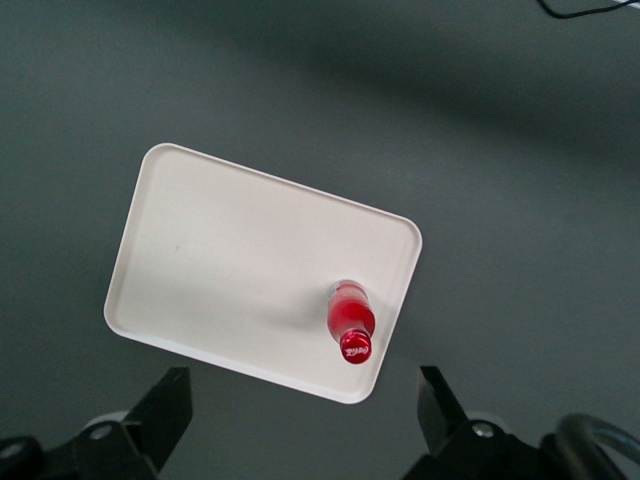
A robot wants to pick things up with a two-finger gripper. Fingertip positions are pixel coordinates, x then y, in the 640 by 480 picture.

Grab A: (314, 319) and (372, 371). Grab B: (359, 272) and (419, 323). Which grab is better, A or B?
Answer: A

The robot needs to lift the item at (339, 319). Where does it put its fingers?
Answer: [[325, 336], [376, 321]]

